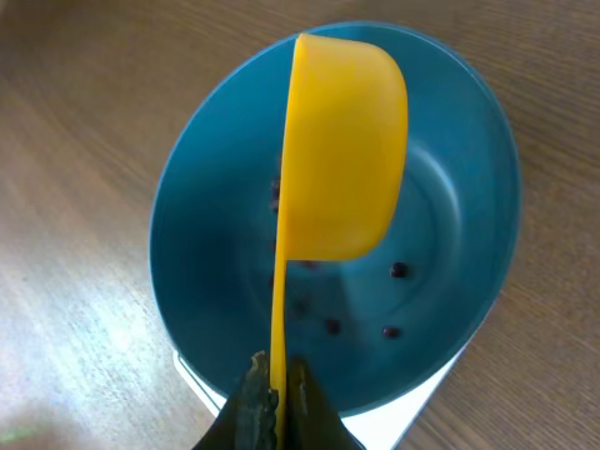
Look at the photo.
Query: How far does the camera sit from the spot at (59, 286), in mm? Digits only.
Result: 401
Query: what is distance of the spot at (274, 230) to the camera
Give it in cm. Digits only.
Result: 24.3
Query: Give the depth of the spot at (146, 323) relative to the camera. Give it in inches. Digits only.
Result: 13.0
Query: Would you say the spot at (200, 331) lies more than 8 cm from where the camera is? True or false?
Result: true
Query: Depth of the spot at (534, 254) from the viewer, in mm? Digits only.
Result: 216
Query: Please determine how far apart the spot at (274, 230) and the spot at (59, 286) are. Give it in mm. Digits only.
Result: 284
